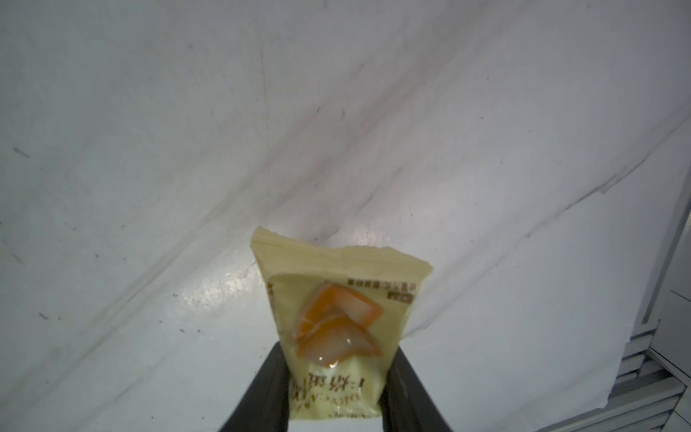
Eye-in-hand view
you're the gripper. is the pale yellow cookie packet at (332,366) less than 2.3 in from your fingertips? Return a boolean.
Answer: True
